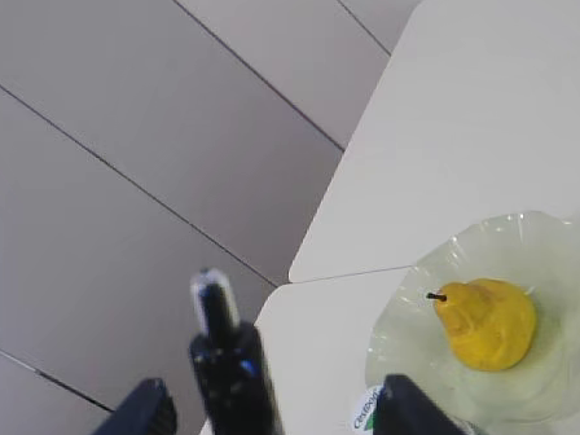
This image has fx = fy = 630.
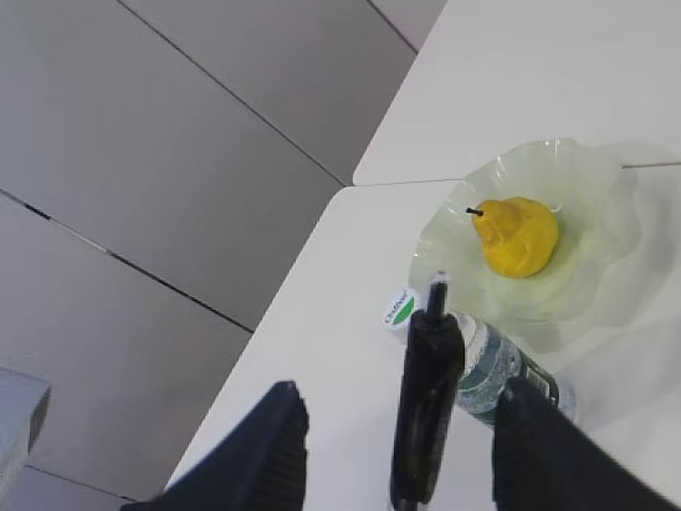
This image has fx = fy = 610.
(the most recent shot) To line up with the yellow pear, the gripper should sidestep right.
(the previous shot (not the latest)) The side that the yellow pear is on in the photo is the right.
